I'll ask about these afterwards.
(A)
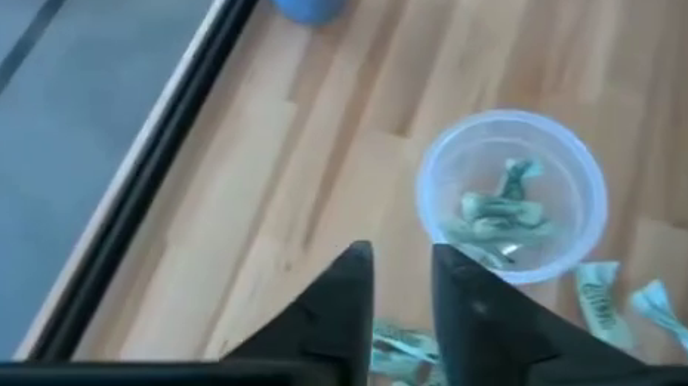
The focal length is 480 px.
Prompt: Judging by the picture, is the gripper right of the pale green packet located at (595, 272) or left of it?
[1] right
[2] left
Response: [2] left

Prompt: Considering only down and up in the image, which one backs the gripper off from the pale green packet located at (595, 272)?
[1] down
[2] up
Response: [2] up

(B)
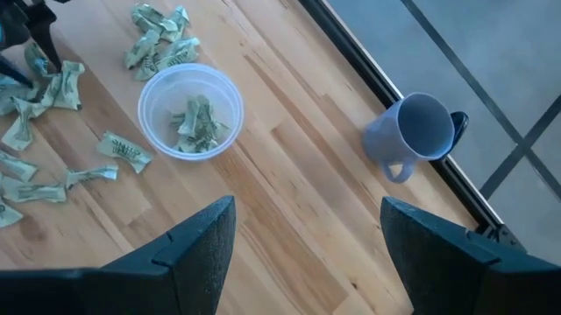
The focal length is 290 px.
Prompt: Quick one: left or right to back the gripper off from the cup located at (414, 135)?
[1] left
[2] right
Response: [1] left

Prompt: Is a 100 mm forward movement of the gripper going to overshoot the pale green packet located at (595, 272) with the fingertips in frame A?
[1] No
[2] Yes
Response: [1] No

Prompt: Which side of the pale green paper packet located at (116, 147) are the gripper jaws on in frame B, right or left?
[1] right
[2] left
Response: [1] right

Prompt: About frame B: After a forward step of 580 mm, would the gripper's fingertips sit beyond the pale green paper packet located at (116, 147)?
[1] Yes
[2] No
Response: [1] Yes

